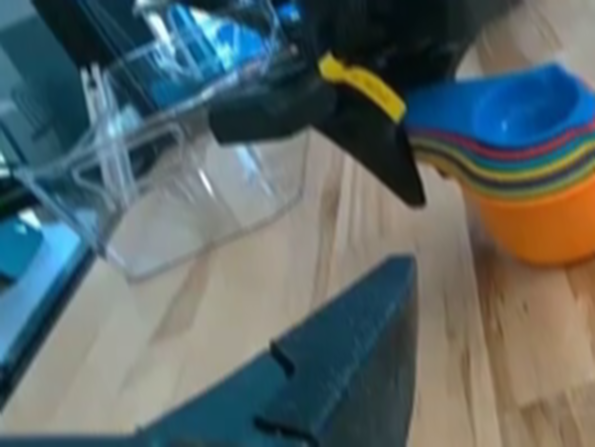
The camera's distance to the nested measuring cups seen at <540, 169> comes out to 30.9 centimetres.
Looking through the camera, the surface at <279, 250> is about 50.4 centimetres away.
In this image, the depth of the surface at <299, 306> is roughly 43.5 centimetres.
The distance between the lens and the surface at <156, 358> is 47.4 centimetres.
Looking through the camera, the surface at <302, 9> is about 34.0 centimetres away.
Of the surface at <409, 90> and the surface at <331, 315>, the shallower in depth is the surface at <331, 315>.
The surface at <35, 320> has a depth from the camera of 60.8 centimetres.
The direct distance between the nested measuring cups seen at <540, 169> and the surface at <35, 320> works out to 43.0 centimetres.
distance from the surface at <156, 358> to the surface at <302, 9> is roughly 23.7 centimetres
